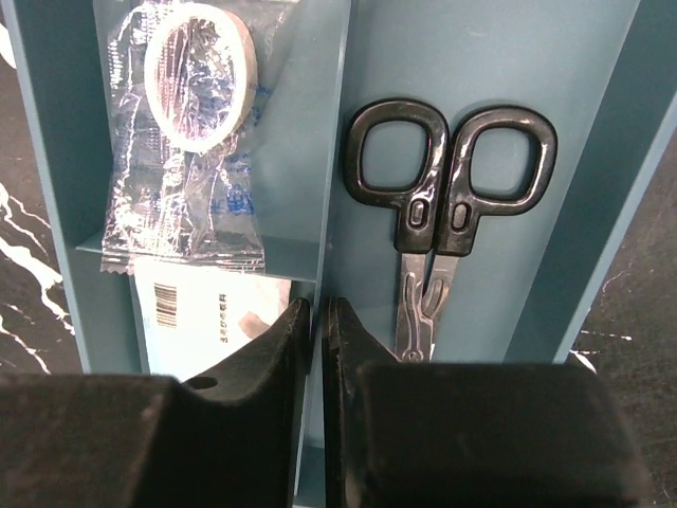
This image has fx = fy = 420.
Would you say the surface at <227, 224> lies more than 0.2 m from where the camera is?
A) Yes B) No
B)
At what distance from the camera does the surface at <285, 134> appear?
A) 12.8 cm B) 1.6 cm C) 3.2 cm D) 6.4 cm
A)
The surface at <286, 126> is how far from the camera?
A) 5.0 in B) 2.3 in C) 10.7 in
A)
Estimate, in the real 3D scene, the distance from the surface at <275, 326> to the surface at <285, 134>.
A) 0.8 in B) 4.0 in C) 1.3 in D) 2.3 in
D)
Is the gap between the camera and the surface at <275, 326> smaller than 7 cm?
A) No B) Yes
A)
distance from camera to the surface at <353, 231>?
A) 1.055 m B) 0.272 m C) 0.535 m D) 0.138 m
D)
